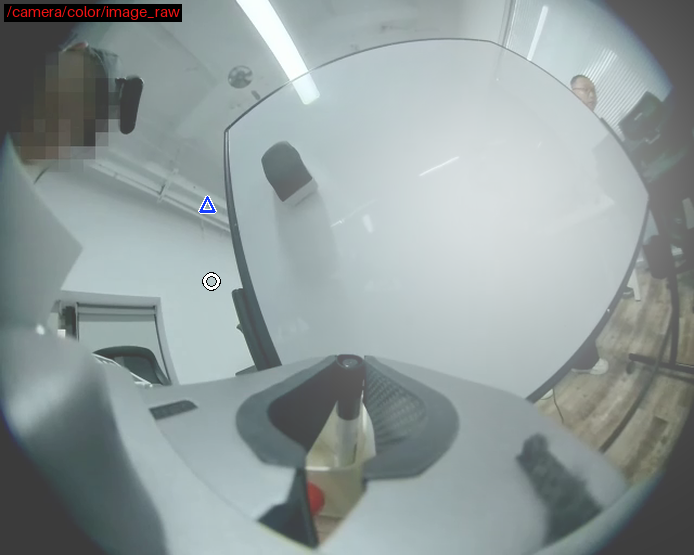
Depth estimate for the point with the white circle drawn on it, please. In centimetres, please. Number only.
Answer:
151.7
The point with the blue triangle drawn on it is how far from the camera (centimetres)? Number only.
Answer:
152.3
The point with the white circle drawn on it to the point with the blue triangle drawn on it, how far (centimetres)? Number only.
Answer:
94.6
